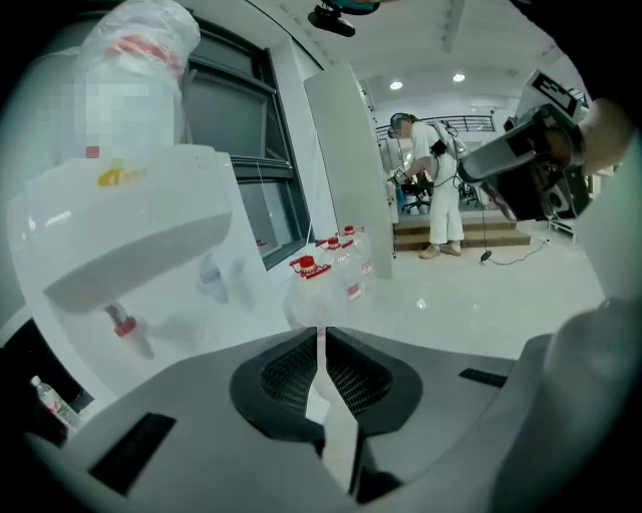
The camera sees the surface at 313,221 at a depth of 142.6 cm.
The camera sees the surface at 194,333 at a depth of 16.6 cm.
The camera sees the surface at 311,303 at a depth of 57.4 cm.
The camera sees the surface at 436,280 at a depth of 106.3 cm.
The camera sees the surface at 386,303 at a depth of 99.6 cm.
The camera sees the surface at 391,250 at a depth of 123.7 cm.
